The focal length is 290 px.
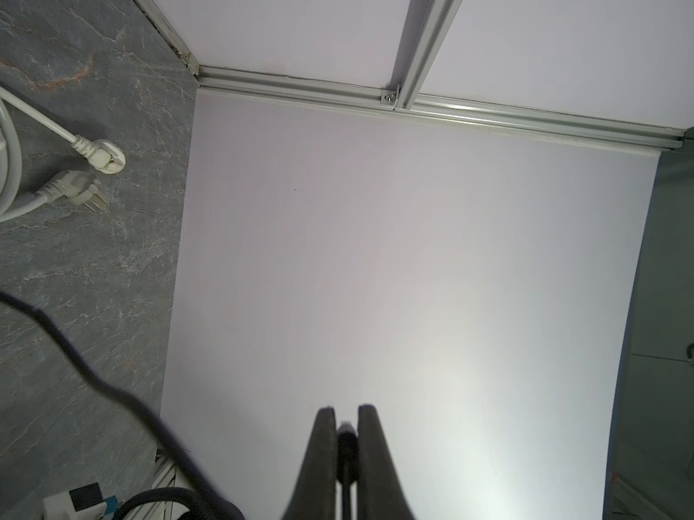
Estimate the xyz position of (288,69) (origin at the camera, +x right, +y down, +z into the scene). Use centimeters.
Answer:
(-11.0, -33.5, 54.0)

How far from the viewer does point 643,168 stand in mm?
625

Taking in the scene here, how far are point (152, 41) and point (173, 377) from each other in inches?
22.46

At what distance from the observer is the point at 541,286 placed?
2.071 feet

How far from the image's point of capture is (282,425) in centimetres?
62.5

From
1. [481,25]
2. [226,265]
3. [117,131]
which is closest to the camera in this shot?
[117,131]

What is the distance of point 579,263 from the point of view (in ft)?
2.071

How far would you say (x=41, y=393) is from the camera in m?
0.292

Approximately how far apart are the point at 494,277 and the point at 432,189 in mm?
218

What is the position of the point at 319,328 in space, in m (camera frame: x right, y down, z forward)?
(-0.060, 0.135, 0.618)

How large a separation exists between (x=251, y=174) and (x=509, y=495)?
2.788 ft

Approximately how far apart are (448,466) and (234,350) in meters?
0.517

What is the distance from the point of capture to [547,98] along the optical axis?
1.765 feet

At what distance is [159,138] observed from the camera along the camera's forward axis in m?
0.427

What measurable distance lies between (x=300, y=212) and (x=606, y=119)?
0.624 m

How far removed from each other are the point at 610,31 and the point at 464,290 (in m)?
0.426

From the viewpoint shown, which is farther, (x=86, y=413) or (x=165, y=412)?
(x=165, y=412)

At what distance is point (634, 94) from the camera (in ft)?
1.643

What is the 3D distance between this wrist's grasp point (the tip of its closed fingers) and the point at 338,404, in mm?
584

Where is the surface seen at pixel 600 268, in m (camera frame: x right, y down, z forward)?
(0.534, 0.017, 0.633)

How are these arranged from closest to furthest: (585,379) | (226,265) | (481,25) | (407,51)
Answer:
(481,25) < (407,51) < (226,265) < (585,379)

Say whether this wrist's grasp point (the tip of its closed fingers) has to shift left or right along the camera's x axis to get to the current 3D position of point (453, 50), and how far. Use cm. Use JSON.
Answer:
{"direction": "right", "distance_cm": 16.6}

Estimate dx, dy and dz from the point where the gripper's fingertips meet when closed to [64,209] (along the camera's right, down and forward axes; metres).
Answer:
(-0.290, -0.099, 0.196)

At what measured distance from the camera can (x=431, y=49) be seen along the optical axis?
0.403m

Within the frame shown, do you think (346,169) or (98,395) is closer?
(98,395)

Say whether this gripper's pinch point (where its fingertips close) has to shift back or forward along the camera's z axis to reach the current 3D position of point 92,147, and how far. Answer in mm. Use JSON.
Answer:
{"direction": "forward", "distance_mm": 193}

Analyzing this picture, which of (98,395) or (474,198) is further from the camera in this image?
(474,198)
